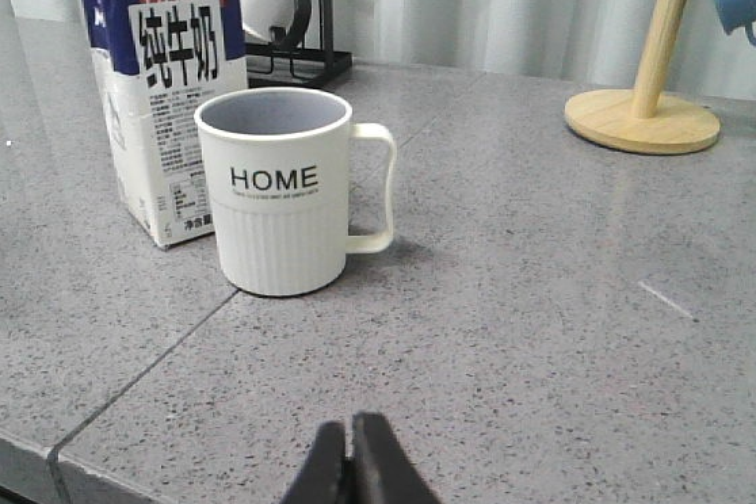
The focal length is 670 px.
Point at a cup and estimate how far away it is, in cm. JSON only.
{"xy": [281, 191], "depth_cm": 33.9}
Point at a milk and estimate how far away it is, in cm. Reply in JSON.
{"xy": [171, 105], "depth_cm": 37.6}
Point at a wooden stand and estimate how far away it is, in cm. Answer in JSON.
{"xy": [644, 111], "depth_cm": 57.7}
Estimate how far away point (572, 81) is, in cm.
71.1
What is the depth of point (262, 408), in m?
0.306
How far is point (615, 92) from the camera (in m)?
0.634
